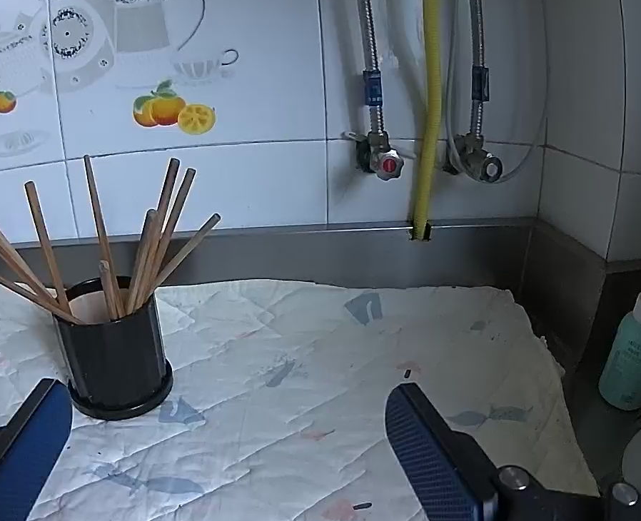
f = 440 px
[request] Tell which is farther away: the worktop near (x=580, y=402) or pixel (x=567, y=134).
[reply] pixel (x=567, y=134)
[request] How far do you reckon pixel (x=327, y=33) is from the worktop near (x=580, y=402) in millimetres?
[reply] 515 mm
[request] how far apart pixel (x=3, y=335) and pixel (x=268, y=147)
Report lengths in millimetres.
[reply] 440 mm
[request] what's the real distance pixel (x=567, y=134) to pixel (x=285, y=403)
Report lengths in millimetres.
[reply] 499 mm
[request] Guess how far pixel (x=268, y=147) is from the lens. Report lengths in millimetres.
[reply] 520 mm
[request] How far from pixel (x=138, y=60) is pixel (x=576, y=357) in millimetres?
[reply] 658 mm
